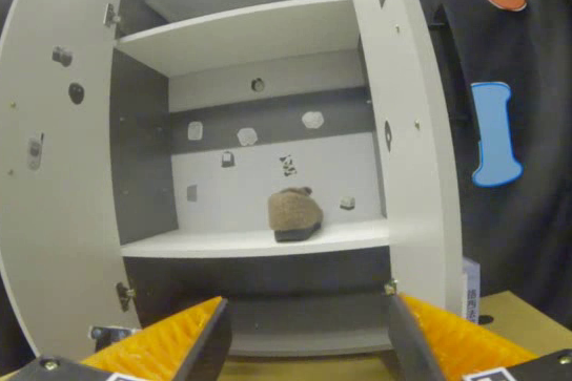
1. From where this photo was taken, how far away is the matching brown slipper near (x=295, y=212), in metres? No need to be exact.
0.51m
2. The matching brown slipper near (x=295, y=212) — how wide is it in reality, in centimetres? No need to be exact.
9cm
